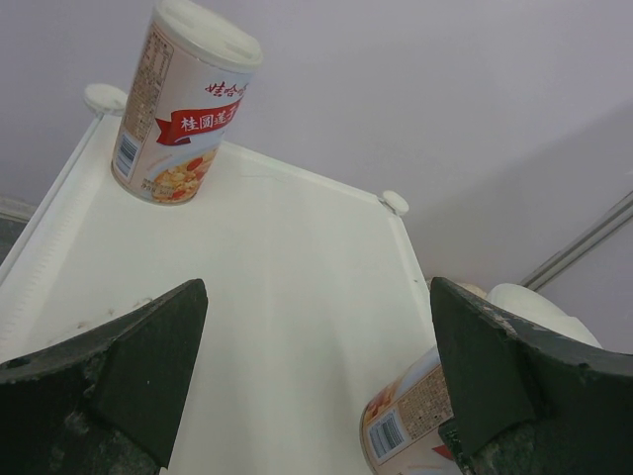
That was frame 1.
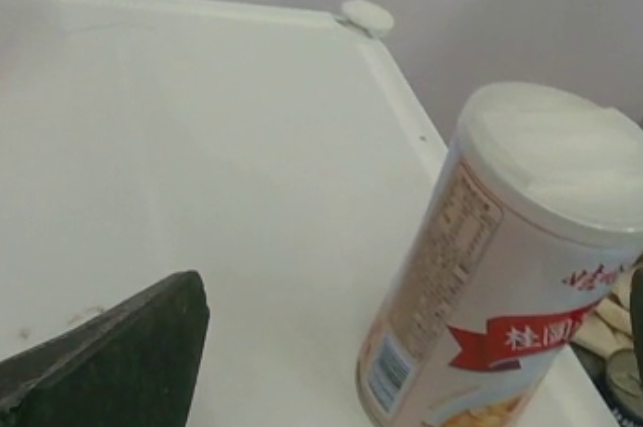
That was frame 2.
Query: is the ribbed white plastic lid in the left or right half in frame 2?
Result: right
